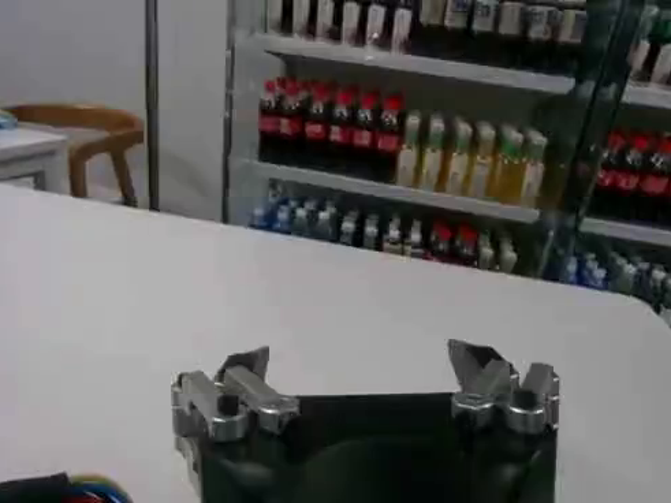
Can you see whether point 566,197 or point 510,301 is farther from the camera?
point 566,197
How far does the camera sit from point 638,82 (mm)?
1102 millimetres
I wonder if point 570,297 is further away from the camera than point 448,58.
no
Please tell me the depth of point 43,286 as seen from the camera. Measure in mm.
460 millimetres
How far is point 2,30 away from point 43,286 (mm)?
2199 millimetres
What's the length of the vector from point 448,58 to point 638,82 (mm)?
479 millimetres
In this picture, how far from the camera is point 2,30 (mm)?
2034 millimetres
